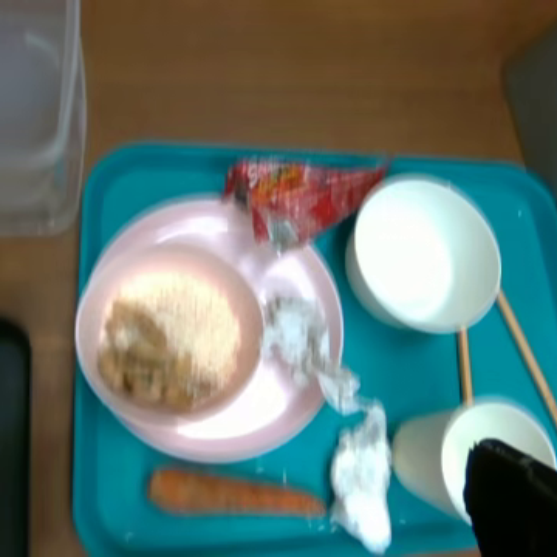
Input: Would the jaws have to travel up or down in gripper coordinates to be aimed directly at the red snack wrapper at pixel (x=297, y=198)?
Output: down
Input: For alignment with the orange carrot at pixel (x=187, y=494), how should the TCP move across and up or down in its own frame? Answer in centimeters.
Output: 2.5 cm to the left and 18.7 cm down
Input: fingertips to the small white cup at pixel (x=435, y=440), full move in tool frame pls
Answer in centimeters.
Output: 12.8 cm to the right, 15.2 cm down and 16.3 cm forward
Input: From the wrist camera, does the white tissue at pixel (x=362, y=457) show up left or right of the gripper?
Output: right
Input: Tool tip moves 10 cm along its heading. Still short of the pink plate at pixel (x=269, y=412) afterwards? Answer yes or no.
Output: yes
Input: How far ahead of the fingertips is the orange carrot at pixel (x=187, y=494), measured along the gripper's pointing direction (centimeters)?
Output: about 15.3 cm
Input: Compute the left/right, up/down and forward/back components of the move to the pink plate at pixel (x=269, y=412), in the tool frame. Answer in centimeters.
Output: 2.9 cm to the right, 16.9 cm down and 20.9 cm forward
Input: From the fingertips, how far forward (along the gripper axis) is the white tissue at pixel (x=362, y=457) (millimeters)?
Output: about 190 mm
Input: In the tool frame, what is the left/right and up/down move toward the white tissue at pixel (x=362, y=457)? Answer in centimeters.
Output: 9.4 cm to the right and 19.3 cm down
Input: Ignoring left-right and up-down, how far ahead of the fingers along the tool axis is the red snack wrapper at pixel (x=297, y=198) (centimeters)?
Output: about 30.3 cm
